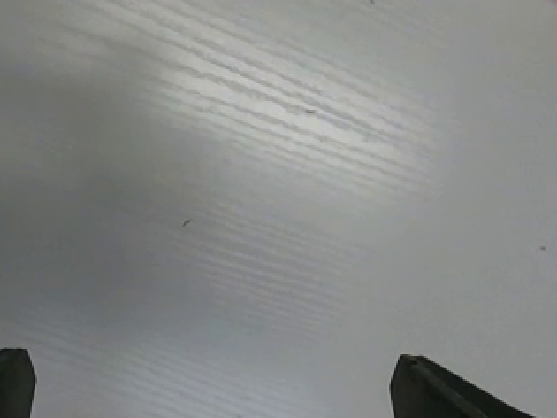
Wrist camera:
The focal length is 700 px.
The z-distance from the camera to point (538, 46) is 11.9 in.
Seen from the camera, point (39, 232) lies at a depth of 10.7 in.
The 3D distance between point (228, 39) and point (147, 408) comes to 6.2 in.
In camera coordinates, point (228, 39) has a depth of 10.8 in.
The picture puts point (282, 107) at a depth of 11.2 in.
